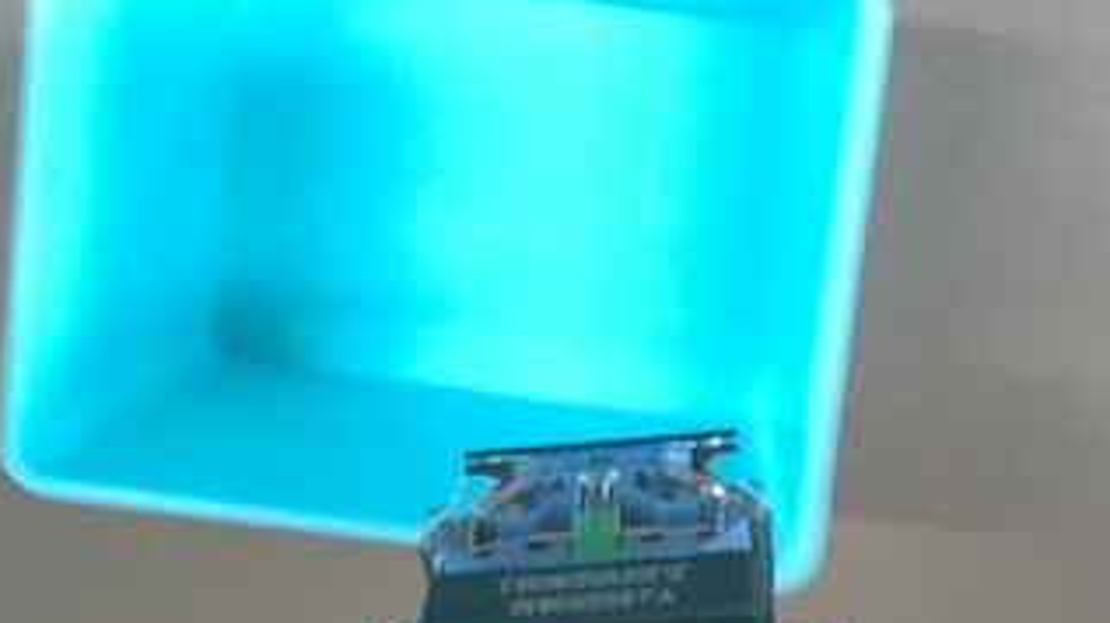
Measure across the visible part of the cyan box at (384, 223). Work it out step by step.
Real size ≈ 14.3 cm
Opposite edges: (19, 181), (857, 279)
Size in the image = √((857 − 19)² + (279 − 181)²) = 844 px
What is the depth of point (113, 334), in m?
0.264
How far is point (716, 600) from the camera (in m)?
0.130
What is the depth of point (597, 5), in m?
0.293
